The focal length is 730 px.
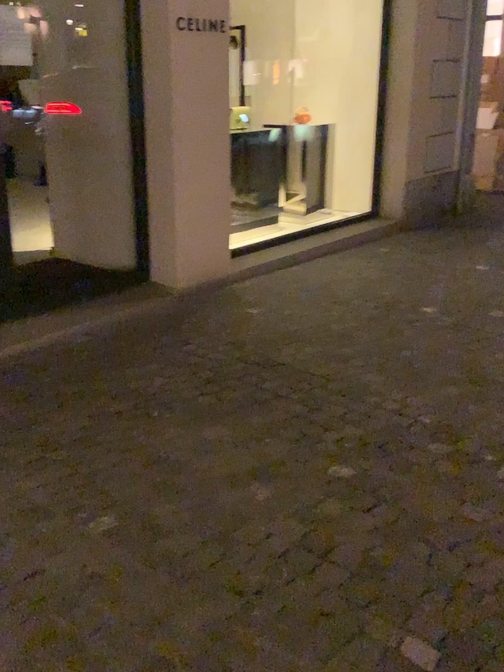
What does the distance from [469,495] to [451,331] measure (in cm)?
178

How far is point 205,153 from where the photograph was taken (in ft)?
15.2

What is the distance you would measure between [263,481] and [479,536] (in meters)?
0.76

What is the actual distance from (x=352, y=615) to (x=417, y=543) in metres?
0.42

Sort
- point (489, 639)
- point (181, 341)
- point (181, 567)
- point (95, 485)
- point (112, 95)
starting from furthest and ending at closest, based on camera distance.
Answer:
1. point (112, 95)
2. point (181, 341)
3. point (95, 485)
4. point (181, 567)
5. point (489, 639)

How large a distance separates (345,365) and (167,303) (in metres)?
1.31

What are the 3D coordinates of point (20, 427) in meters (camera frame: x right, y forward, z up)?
(-0.97, 3.05, -0.38)

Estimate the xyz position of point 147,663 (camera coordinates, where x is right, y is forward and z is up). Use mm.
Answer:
(-267, 1897, -828)

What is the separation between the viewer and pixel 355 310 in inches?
179

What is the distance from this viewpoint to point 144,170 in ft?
15.1

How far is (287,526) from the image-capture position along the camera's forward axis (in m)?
2.47

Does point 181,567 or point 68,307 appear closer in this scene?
point 181,567

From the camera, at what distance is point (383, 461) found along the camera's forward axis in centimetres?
289

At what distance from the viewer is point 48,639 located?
1.96 meters

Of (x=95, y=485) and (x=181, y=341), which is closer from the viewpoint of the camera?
(x=95, y=485)

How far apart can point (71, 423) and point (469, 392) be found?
1856 mm

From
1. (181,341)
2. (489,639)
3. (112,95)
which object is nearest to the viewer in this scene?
(489,639)

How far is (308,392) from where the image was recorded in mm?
3463

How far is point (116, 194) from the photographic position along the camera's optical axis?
15.5 feet

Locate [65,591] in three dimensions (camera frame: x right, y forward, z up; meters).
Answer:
(-0.54, 2.13, -0.73)

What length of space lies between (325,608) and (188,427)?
3.87 feet

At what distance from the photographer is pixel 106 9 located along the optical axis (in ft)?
14.0
